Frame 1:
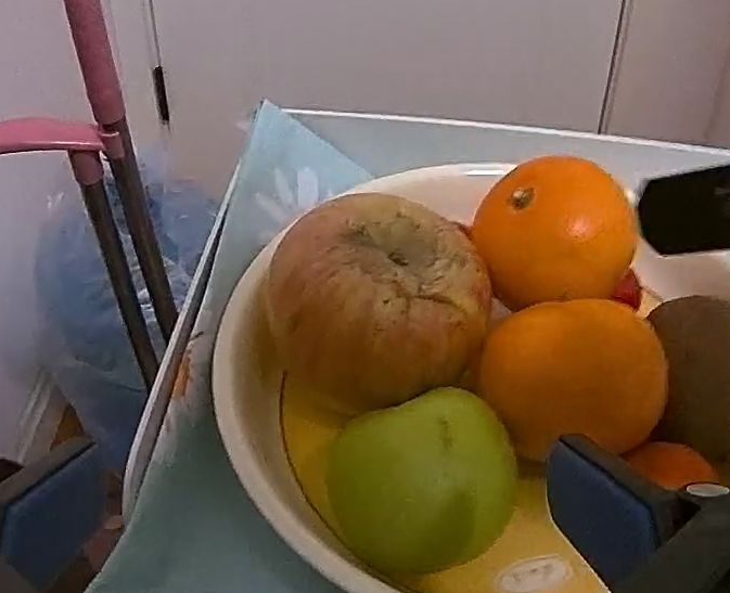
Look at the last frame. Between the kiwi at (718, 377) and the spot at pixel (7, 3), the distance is 97 cm.
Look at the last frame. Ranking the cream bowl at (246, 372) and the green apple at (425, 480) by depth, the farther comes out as the cream bowl.
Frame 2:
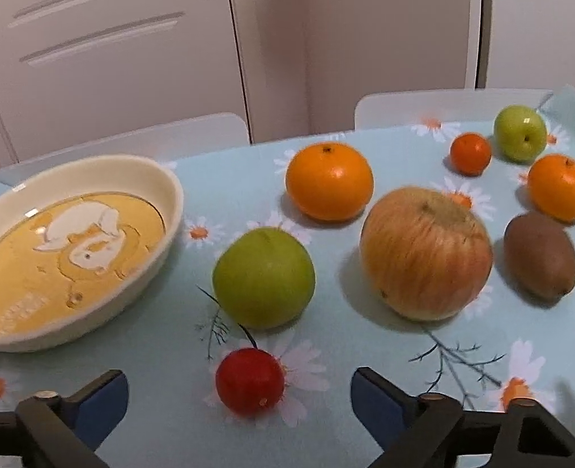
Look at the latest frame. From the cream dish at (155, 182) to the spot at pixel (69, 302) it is 11 cm.
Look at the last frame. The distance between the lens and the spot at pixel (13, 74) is 100 cm.
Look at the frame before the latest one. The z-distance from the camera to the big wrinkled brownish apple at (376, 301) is 23 cm.
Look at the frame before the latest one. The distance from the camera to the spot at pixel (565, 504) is 13 cm.
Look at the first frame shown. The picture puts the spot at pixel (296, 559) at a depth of 24 cm.
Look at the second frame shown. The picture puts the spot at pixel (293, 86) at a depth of 126 cm.
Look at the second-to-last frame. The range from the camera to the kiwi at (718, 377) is 24 cm.
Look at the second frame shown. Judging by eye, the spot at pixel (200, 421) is 19 cm from the camera.
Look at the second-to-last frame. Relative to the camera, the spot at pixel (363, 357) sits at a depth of 23 cm.
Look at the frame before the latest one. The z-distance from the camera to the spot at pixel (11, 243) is 103 cm.
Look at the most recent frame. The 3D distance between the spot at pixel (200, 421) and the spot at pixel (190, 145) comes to 26 cm.
